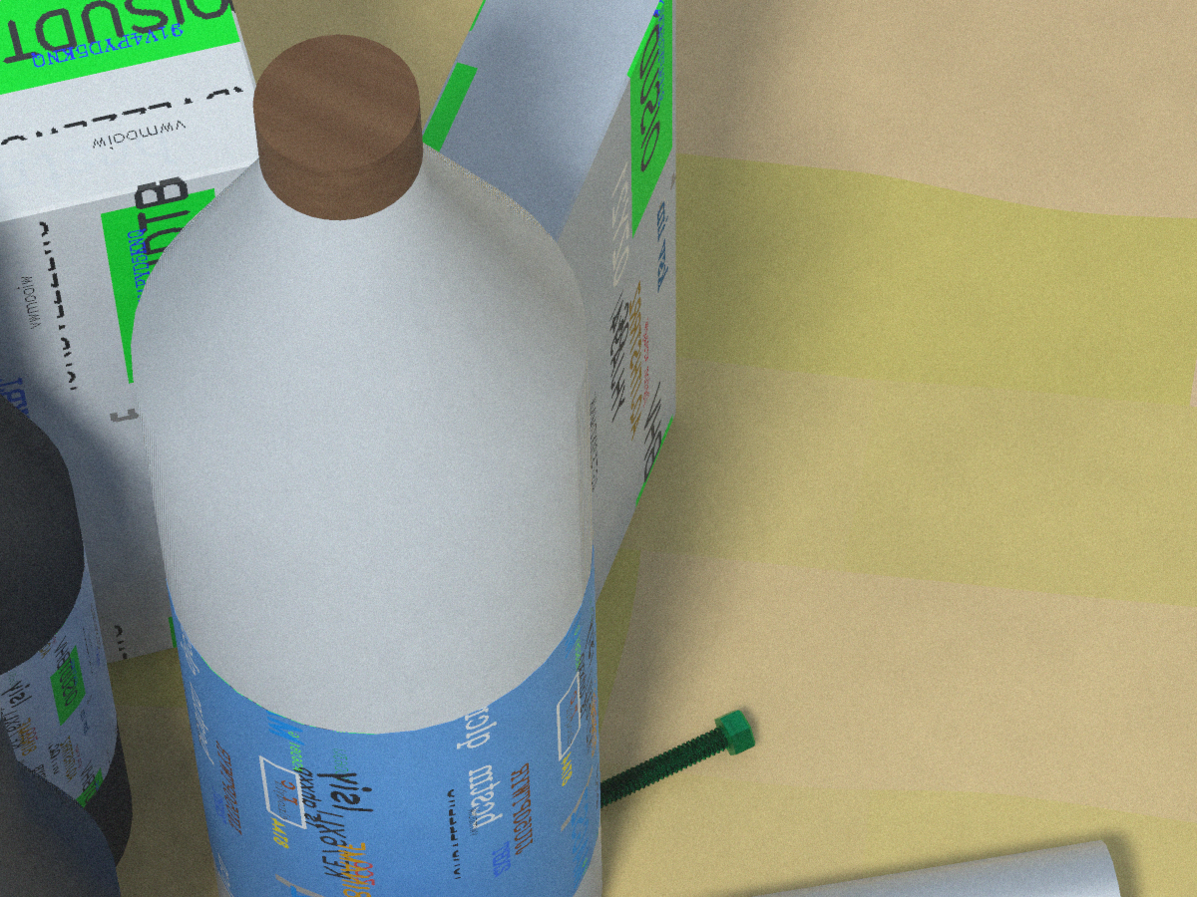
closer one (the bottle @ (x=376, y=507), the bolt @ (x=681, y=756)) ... the bottle
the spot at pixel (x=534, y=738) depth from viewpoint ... 41.9 inches
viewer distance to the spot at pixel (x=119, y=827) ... 46.7 inches
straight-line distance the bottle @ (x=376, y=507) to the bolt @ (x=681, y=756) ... 9.8 inches
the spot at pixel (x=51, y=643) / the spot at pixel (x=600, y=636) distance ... 6.9 inches
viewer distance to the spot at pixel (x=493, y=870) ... 43.2 inches
